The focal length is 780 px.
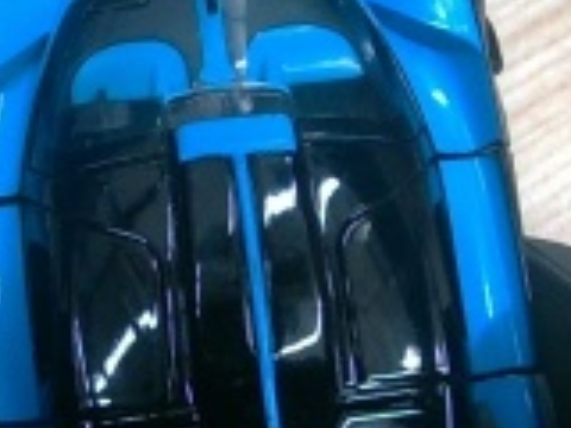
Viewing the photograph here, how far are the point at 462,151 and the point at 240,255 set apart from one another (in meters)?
0.026

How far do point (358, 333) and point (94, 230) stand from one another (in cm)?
2.8

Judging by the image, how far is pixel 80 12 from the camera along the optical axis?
81mm

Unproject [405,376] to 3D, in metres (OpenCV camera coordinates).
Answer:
(0.011, 0.016, 0.076)

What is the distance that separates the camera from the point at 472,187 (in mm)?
83

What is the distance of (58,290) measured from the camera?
0.075m

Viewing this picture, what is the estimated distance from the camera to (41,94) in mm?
79

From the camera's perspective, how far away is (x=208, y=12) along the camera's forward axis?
0.081 metres

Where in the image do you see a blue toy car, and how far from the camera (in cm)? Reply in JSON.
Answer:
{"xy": [233, 190], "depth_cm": 7.5}

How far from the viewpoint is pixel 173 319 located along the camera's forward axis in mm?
72

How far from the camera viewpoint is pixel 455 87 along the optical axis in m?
0.085

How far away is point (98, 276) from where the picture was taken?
0.244ft

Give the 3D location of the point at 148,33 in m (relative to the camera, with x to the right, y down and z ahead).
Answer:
(-0.014, -0.019, 0.080)

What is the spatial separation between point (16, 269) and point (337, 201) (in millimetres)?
33

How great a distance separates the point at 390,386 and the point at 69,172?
0.125 ft
